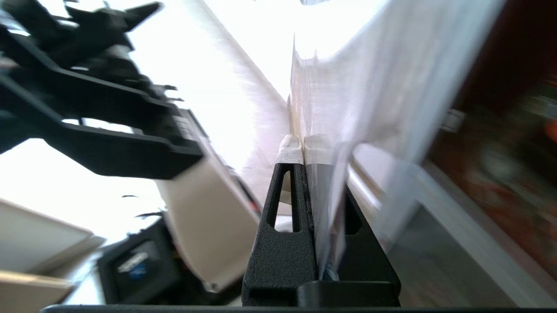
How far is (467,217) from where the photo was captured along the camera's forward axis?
38.0 cm

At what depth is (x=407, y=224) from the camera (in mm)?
523

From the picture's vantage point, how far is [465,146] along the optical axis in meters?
0.373

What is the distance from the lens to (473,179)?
395 mm

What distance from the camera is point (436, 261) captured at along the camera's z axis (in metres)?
0.496

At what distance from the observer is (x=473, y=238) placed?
1.273ft

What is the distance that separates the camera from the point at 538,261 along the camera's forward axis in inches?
13.12

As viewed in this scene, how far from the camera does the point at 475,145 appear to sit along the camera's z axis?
0.363m

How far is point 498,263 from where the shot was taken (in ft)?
1.194
